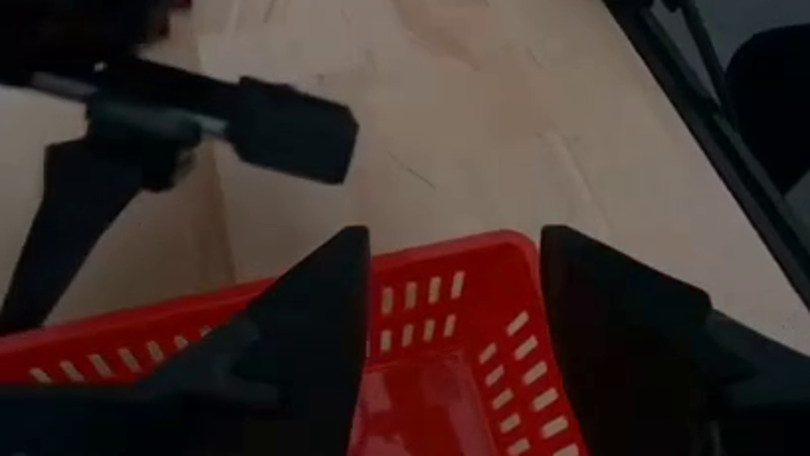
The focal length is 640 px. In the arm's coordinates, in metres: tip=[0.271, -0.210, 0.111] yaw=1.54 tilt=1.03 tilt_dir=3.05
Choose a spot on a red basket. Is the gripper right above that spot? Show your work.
Red basket: at (464, 427)
Going straight down, the gripper lands at: (410, 440)
Offset right in the image ≈ 0.017 m
Offset up in the image ≈ 0.004 m
Image right, in the arm's axes = (cos(yaw), sin(yaw)) = (cos(1.54), sin(1.54)) = (0.031, 1.000)
Image up, in the arm's axes = (-sin(yaw), cos(yaw)) = (-1.000, 0.031)
Move = offset right × image right + offset up × image up = 0.017 × (0.031, 1.000) + 0.004 × (-1.000, 0.031) = (-0.003, 0.017) m
Target = tip + move = (0.271, -0.210) + (-0.003, 0.017) = (0.268, -0.193) m
Distance to move = √((-0.003)² + 0.017²) = 0.017 m
Lined up (within 0.02 m)? 0.017 < 0.02, so yes
